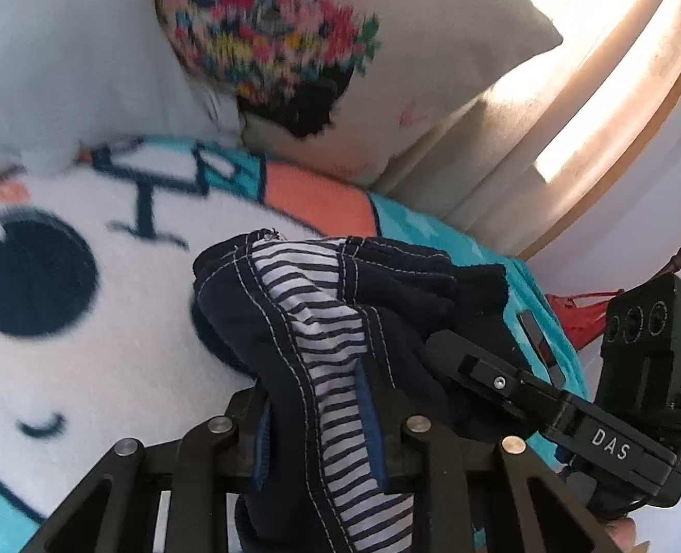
The cartoon blanket seen at column 65, row 348 — depth? Use a full sentence.

The camera's distance to the cartoon blanket seen at column 65, row 348 comes out to 10.9 cm.

Between pixel column 249, row 81 and the cartoon blanket seen at column 65, row 348, what's the distance? Use a full sentence.

As the crow flies, pixel column 249, row 81 to the cartoon blanket seen at column 65, row 348 is 23.0 cm.

checking depth order, the floral pillow seen at column 322, row 38 or pixel column 573, row 159 nearer the camera? Use a full sentence.

Of the floral pillow seen at column 322, row 38 and pixel column 573, row 159, the shallower in depth is the floral pillow seen at column 322, row 38.

The dark pants seen at column 322, row 348 and pixel column 403, row 20: which of them is farther from the lens? Use a full sentence.

Ranking the dark pants seen at column 322, row 348 and pixel column 403, row 20 by depth, the farther comes out as pixel column 403, row 20.

What distance separates pixel column 543, row 366 from the camera? Use a full sentence.

From the lens, pixel column 543, row 366 is about 41.8 cm away.

Is it pixel column 197, row 173 or pixel column 501, row 139 that's closer to the camera? Use a full sentence.

Between pixel column 197, row 173 and pixel column 501, row 139, the one more in the foreground is pixel column 197, row 173.

Has pixel column 249, row 81 got more than 40 cm of space between it and the camera? (yes/no)

no

Report the depth value at pixel column 269, row 223. Use a full sentence.

Pixel column 269, row 223 has a depth from the camera of 24.9 cm.

